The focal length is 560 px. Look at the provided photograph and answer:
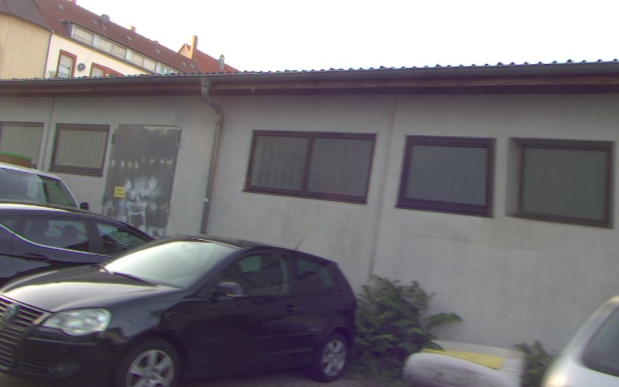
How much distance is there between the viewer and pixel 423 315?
745 centimetres

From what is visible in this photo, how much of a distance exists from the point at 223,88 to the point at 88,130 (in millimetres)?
4220

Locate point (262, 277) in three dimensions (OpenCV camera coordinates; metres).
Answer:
(-0.60, 1.07, 7.49)

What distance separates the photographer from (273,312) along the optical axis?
564 centimetres

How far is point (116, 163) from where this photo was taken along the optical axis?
39.4 ft

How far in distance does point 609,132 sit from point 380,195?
3.24m

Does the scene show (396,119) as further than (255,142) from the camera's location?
No

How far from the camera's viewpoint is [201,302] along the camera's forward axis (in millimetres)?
5024

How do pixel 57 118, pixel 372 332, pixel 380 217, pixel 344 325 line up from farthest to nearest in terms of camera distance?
pixel 57 118, pixel 380 217, pixel 372 332, pixel 344 325

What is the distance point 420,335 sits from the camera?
6.95 meters

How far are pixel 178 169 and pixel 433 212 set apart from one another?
17.2ft

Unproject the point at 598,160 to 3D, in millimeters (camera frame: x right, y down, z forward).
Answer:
(3479, -408, 6383)

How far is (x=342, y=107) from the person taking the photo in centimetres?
891

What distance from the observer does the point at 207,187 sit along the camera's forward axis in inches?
408

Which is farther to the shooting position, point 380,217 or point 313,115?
point 313,115

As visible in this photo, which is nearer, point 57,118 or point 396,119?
point 396,119

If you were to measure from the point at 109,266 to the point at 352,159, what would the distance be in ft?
12.9

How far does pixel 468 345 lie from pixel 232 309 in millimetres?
3279

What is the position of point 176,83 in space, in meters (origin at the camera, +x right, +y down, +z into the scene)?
(-2.29, -1.84, 10.72)

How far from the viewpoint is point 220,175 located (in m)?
10.3

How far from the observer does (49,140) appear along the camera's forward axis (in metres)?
13.6

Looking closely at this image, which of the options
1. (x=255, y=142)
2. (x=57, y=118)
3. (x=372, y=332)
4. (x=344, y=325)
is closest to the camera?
(x=344, y=325)

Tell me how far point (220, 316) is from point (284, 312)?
0.88m
